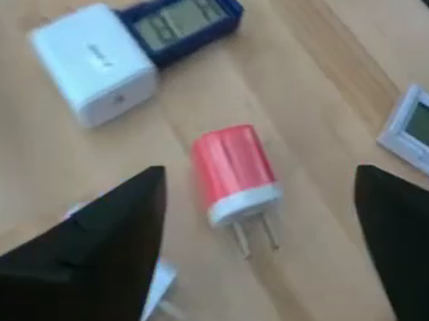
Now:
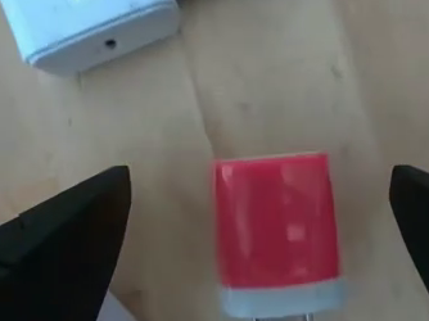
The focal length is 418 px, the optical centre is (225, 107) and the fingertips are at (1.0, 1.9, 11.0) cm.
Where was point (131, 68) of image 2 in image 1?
[131, 120]
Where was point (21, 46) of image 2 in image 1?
[76, 98]
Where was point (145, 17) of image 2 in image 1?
[143, 76]
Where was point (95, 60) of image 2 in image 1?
[113, 113]
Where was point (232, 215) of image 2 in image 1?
[209, 156]
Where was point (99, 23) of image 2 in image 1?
[120, 80]
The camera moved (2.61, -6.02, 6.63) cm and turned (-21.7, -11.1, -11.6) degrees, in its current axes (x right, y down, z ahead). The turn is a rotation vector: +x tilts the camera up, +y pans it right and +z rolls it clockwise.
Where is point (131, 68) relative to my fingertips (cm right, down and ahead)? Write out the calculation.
Same point in image 1: (131, 120)
Lens distortion: small
Without the rotation = (131, 120) rotated by (21.7, 11.1, 11.6) degrees = (226, -54)
Parallax in y = -54 - 68 = -122 px
Pixels from centre = -54 - 107 = -161 px
Depth = (focal length * move down - pixels from centre * move ahead) / parallax = (418 * (-6.02) - (-161) * 6.63) / (-122) = (-2516.36 - (-1067.43)) / (-122) = -1448.93 / (-122) = 11.9 cm
Right of the camera = (x - centre x) * depth / focal length = (131 - 225) * 11.9 / 418 = -2.7 cm
Down from the camera = (y - centre y) * depth / focal length = (68 - 107) * 11.9 / 418 = -1.1 cm
Offset = (right, down, depth) - fingertips = (-2.7, -1.1, 11.9) - (1.0, 1.9, 11.0) = (-3.7, -3.0, 0.9) cm
Between the fingers? no
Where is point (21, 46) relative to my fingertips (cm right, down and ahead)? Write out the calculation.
Same point in image 1: (76, 98)
Lens distortion: small
Without the rotation = (76, 98) rotated by (21.7, 11.1, 11.6) degrees = (175, -89)
Parallax in x = 175 - 21 = 154 px
Pixels from centre = 175 - 225 = -50 px
Depth = (focal length * move right - pixels from centre * move ahead) / parallax = (418 * 2.61 - (-50) * 6.63) / 154 = (1090.98 - (-331.5)) / 154 = 1422.48 / 154 = 9.2 cm
Right of the camera = (x - centre x) * depth / focal length = (21 - 225) * 9.2 / 418 = -4.5 cm
Down from the camera = (y - centre y) * depth / focal length = (46 - 107) * 9.2 / 418 = -1.3 cm
Offset = (right, down, depth) - fingertips = (-4.5, -1.3, 9.2) - (1.0, 1.9, 11.0) = (-5.5, -3.2, -1.8) cm
Between the fingers? no
